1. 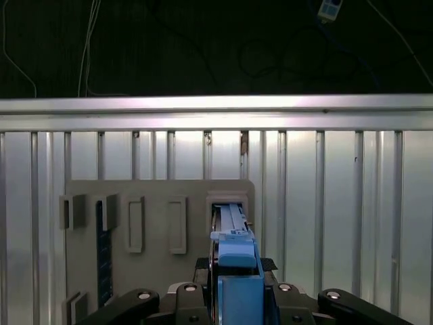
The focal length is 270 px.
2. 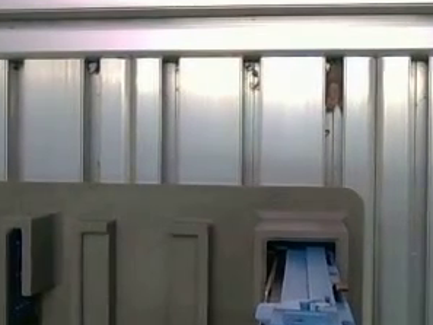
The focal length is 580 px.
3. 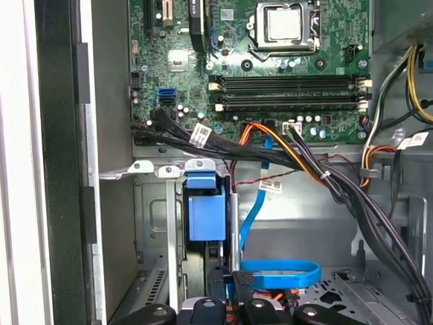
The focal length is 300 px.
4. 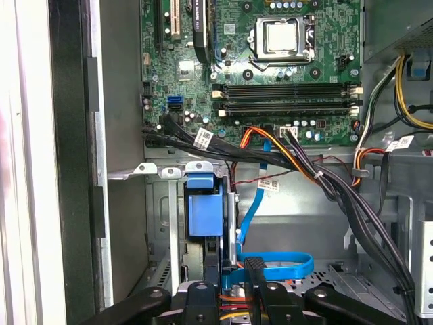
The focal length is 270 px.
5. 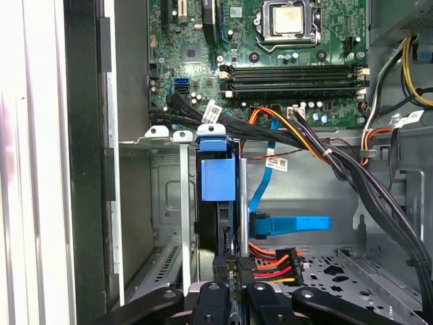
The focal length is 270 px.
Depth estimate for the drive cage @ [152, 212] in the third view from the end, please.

About 326 mm

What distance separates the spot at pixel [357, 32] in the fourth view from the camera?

About 298 mm

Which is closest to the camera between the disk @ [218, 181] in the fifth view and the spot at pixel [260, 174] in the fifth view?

The disk @ [218, 181] in the fifth view

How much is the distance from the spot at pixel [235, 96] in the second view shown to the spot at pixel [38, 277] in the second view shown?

About 124 mm

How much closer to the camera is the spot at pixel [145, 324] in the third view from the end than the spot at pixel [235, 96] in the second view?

183 mm

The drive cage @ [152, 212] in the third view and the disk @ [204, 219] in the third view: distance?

About 169 mm

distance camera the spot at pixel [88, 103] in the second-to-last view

About 157 mm

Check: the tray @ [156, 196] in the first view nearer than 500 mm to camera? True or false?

True

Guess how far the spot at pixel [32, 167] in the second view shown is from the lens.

About 297 mm

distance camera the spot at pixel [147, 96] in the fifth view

About 297 mm

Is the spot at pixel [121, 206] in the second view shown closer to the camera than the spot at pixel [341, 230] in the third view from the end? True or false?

True

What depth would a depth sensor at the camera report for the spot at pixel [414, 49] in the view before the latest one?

About 270 mm

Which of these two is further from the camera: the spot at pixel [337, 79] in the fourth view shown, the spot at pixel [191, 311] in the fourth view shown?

The spot at pixel [337, 79] in the fourth view shown

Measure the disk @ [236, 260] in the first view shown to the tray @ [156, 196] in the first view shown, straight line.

About 168 mm

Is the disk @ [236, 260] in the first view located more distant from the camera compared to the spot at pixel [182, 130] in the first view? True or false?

False

